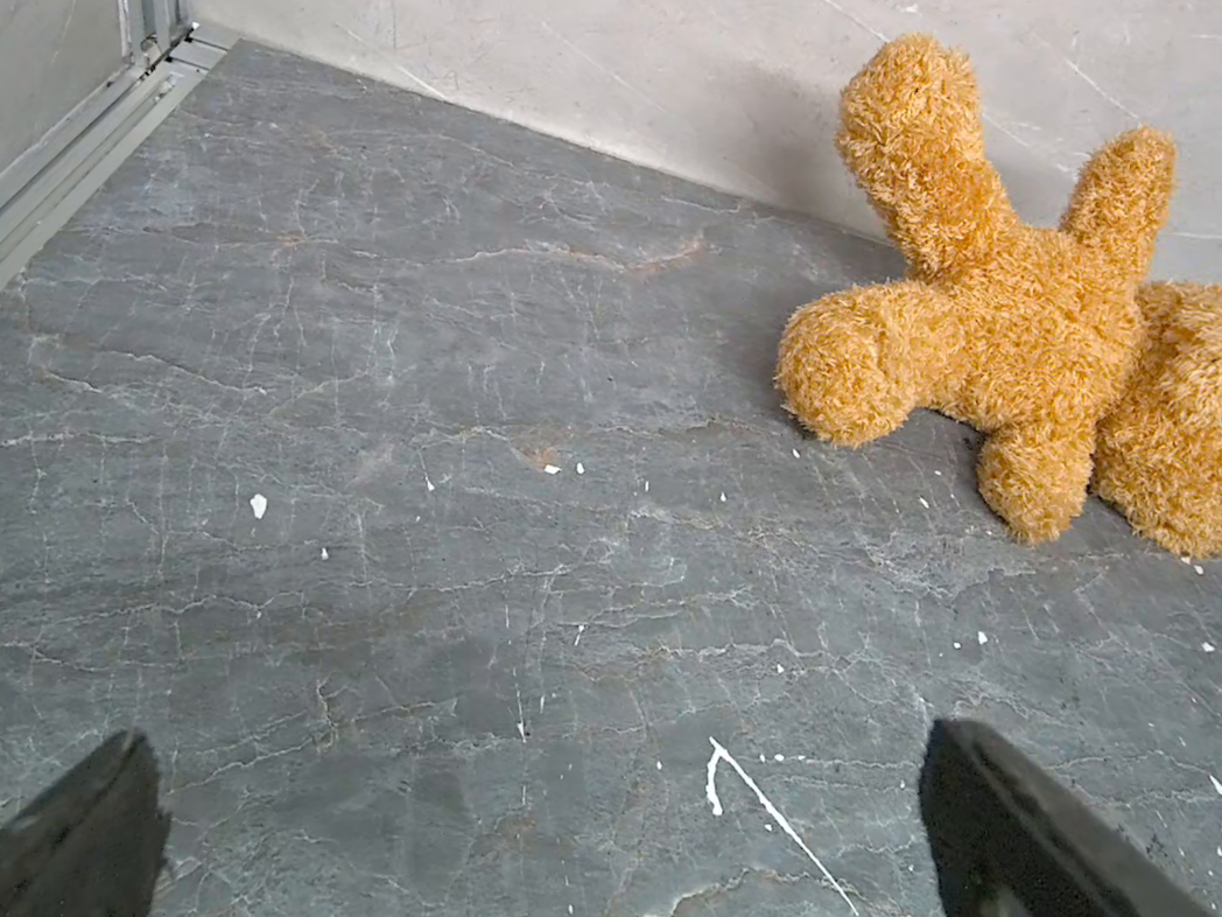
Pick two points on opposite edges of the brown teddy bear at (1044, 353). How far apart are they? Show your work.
Actual span: about 20.5 cm
Edge pixels: (985, 499), (1136, 128)
Span in the image = sqrt((1136 - 985)^2 + (499 - 128)^2) = 401 px
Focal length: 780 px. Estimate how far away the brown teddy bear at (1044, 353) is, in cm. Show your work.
Depth = focal length * actual span / span in the image = 780 * 20.5 / 401 = 39.9 cm
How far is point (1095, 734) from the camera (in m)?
0.34
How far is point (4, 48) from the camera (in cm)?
44.0
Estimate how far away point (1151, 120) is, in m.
0.52
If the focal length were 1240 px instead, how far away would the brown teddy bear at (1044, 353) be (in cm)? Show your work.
Depth = focal length * actual span / span in the image = 1240 * 20.5 / 401 = 63.4 cm
